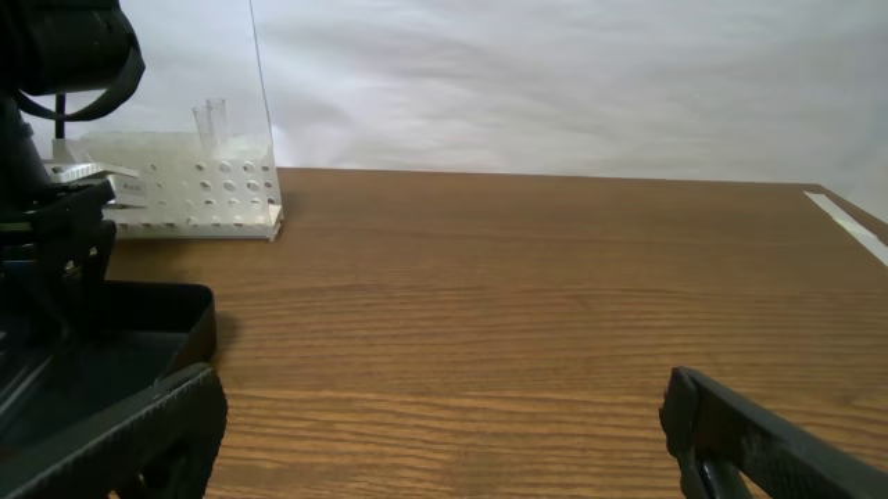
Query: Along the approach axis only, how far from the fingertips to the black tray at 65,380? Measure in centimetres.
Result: 14.8
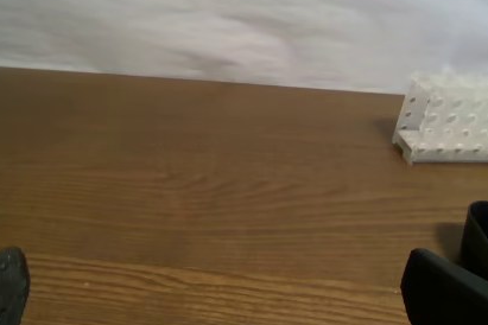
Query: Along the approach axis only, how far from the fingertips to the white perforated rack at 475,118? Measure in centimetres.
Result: 33.2
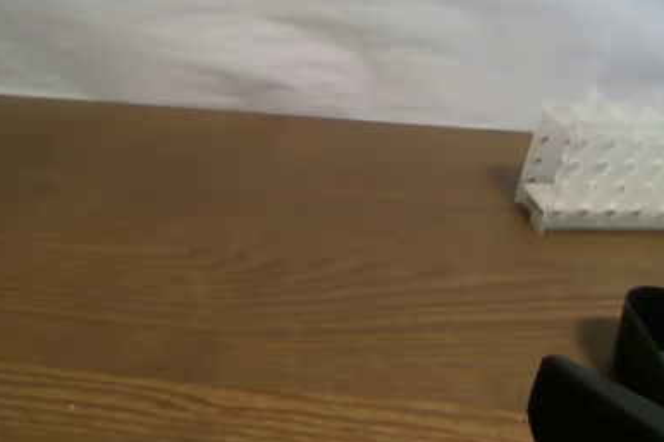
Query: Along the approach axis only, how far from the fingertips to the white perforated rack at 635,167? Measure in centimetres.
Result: 33.1
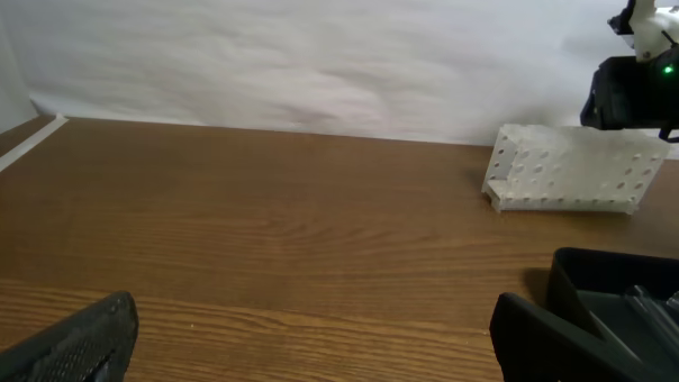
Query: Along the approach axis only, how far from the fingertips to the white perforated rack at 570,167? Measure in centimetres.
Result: 33.1
